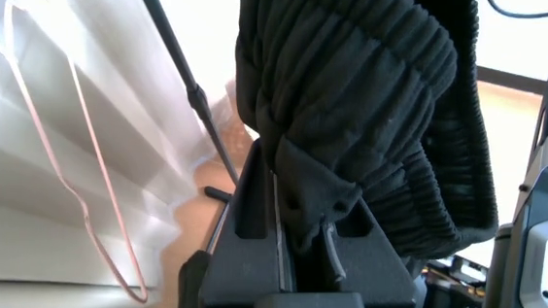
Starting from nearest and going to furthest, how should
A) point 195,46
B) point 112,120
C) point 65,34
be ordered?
1. point 65,34
2. point 112,120
3. point 195,46

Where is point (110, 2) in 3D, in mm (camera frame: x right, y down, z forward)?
(-363, -336, 693)

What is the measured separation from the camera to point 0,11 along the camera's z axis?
474 millimetres

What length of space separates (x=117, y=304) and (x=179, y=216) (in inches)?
17.47

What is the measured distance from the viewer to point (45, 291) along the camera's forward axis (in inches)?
28.54

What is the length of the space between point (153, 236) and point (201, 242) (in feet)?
0.693

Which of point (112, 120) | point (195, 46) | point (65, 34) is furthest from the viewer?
point (195, 46)

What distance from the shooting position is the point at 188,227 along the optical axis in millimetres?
1377

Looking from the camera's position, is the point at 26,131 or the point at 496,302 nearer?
the point at 496,302

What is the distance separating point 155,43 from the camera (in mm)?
858

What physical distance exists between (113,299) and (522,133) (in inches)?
69.22

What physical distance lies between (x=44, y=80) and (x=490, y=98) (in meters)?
1.725

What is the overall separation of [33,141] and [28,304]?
381 millimetres

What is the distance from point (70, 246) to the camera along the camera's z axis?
80.7 cm

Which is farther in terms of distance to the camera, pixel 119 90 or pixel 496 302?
pixel 119 90

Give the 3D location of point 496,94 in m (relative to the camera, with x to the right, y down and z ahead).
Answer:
(1.051, -0.279, 1.511)

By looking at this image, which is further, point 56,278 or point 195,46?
point 195,46

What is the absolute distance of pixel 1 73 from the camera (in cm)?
53.0

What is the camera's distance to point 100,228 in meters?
0.926

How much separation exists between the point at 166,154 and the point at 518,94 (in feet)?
5.224

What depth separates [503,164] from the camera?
1.356m

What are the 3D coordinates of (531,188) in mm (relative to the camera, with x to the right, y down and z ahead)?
(354, 47, 439)

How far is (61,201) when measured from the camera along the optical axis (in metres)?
0.745
